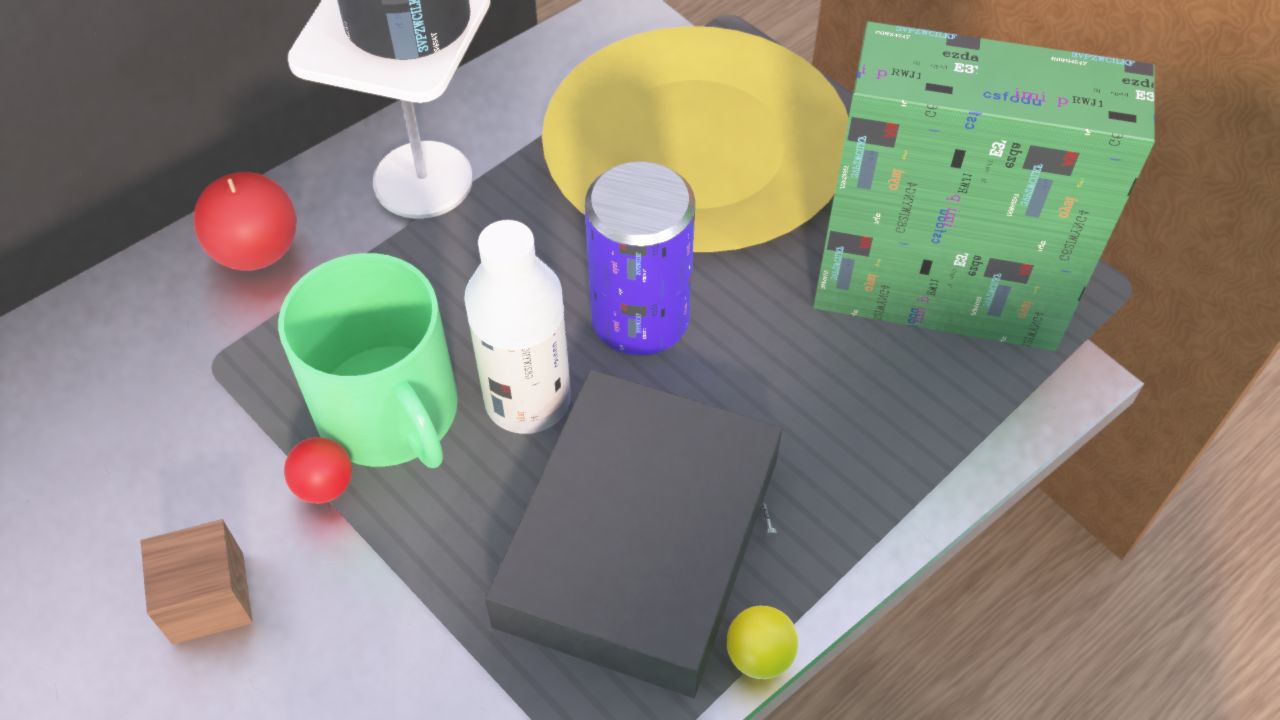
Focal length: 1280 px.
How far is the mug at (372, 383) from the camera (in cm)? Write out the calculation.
Actual size ≈ 13.0 cm
Edges: (344, 256), (390, 464)
Size in the image = sqrt((390 - 344)^2 + (464 - 256)^2) = 213 px
Depth = focal length * actual size / size in the image = 1280 * 13.0 / 213 = 78.1 cm
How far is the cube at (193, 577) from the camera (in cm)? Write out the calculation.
Actual size ≈ 6.2 cm
Edges: (181, 530), (208, 634)
Size in the image = sqrt((208 - 181)^2 + (634 - 530)^2) = 107 px
Depth = focal length * actual size / size in the image = 1280 * 6.2 / 107 = 74.2 cm
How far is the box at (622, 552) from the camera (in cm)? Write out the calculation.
Actual size ≈ 16.6 cm
Edges: (585, 660), (677, 395)
Size in the image = sqrt((677 - 585)^2 + (660 - 395)^2) = 281 px
Depth = focal length * actual size / size in the image = 1280 * 16.6 / 281 = 75.6 cm
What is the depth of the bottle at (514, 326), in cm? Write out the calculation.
Actual size ≈ 5.4 cm
Edges: (471, 331), (564, 322)
Size in the image = sqrt((564 - 471)^2 + (331 - 322)^2) = 93 px
Depth = focal length * actual size / size in the image = 1280 * 5.4 / 93 = 74.3 cm
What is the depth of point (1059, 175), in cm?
71.3
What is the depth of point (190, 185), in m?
1.113
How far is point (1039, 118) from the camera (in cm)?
68.7
